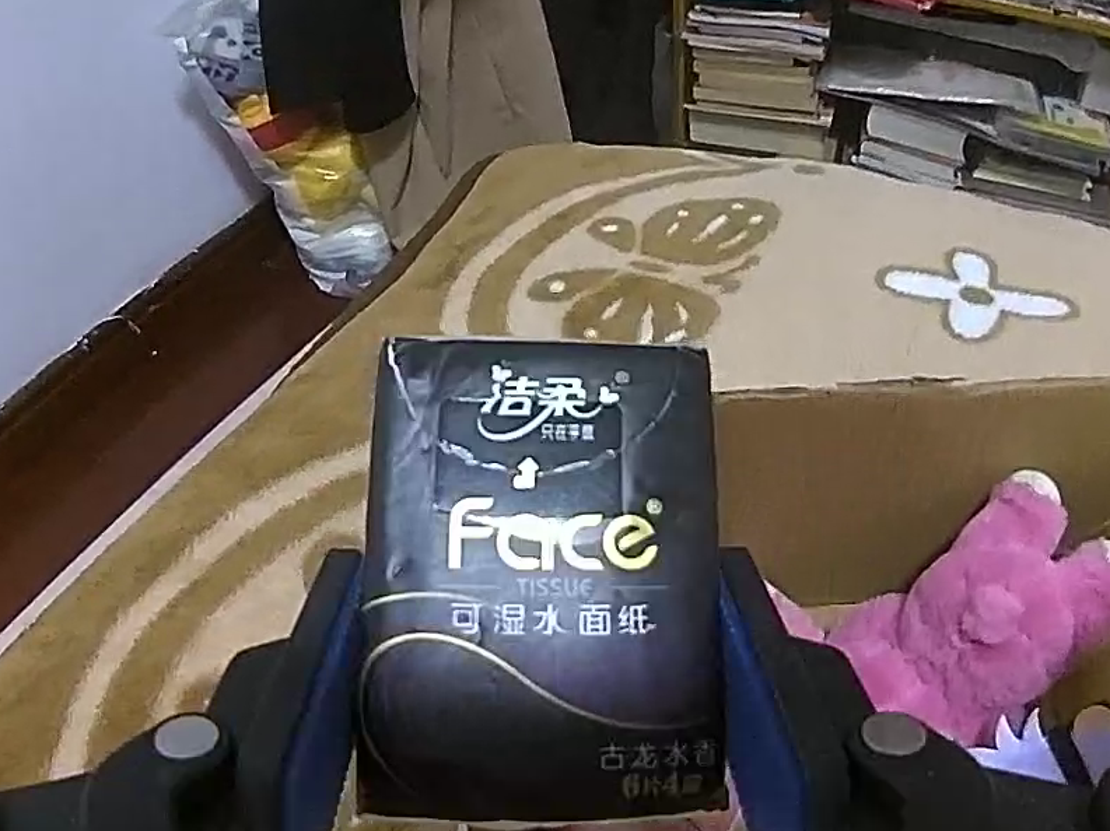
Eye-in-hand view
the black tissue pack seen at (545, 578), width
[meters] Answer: 0.046
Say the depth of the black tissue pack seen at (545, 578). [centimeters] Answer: 10.4
